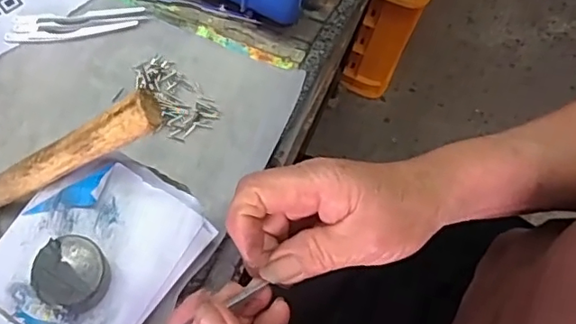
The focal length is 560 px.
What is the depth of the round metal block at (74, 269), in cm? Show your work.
Opposite edges: (29, 275), (110, 274)
True size ≈ 4.4 cm
Size in the image = √((110 − 29)² + (275 − 274)²) = 81 px
Depth = focal length × true size ÷ size in the image = 560 × 4.4 ÷ 81 = 30.4 cm
